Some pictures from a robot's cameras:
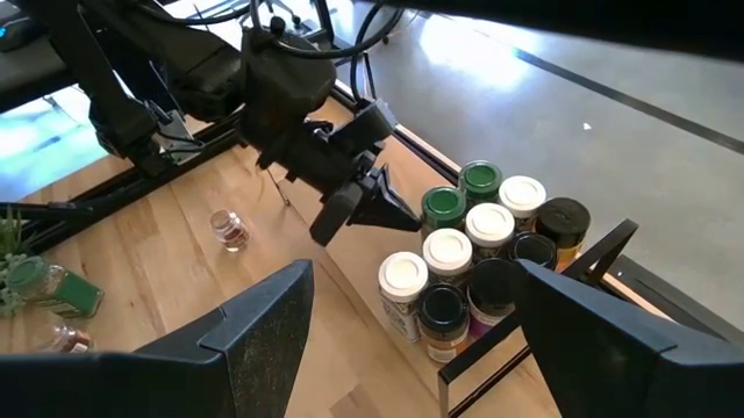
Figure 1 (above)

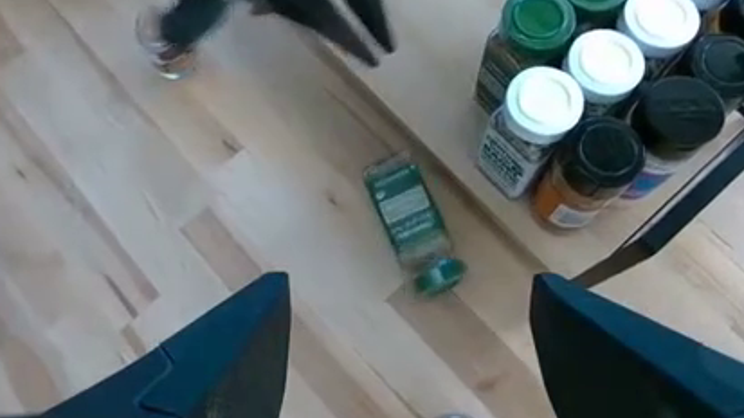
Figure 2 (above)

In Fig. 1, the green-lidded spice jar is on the left.
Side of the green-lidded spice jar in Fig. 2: right.
